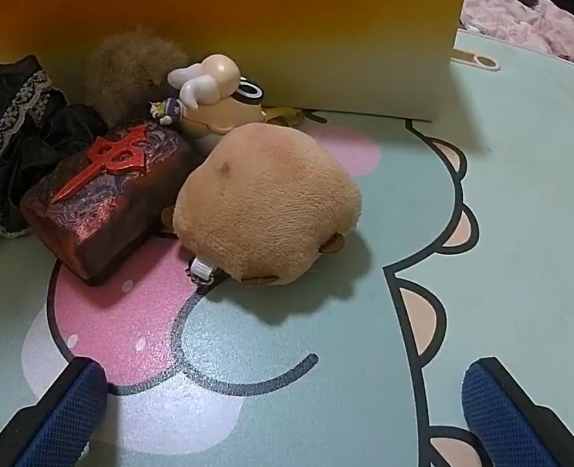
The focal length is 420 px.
Operator: Looking at this photo, what's the depth of point (200, 196)?
A: 115 mm
B: 249 mm
C: 366 mm
D: 169 mm
Robot: A: 115 mm
Operator: If you measured from the camera, would point (507, 76) or point (535, 275) be closer?
A: point (507, 76)
B: point (535, 275)
Robot: B: point (535, 275)
Operator: Compare the depth of point (486, 227) and point (27, 441). Which is farther?
A: point (27, 441)
B: point (486, 227)
Robot: B: point (486, 227)
Operator: At what distance from the camera does point (520, 176) appear?
A: 386 mm
B: 252 mm
C: 591 mm
D: 164 mm
Robot: D: 164 mm
Operator: What depth does the camera see point (210, 140) at?
A: 300 mm
B: 145 mm
C: 621 mm
D: 1287 mm
Robot: B: 145 mm
Operator: Straight-line distance, point (486, 227) to point (507, 76)?
A: 137 mm
B: 258 mm
Robot: A: 137 mm
Operator: Point (27, 441) to point (535, 275), how far?
A: 236 mm
B: 156 mm
Robot: B: 156 mm
